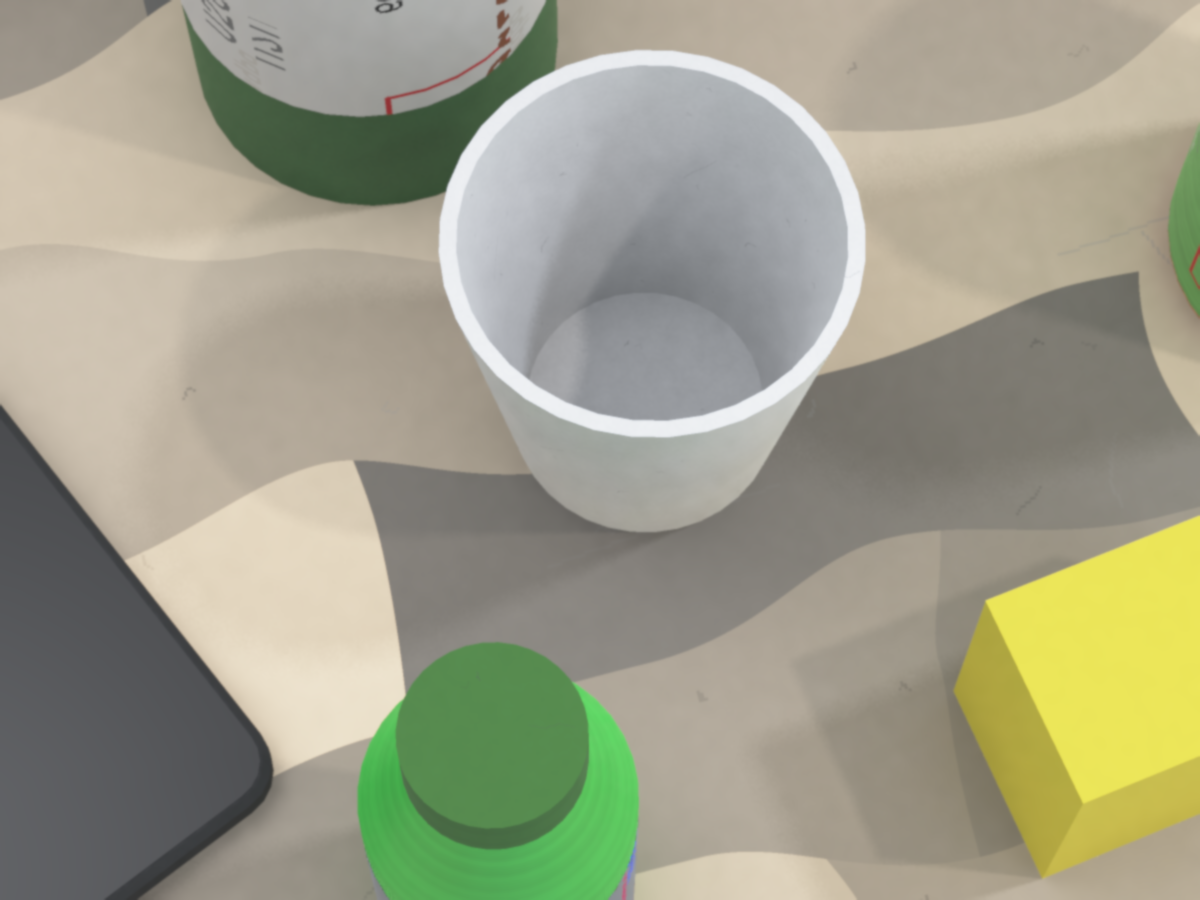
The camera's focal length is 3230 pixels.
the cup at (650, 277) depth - 65 centimetres
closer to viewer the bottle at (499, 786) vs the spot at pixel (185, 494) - the bottle at (499, 786)
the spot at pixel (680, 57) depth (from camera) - 59 centimetres
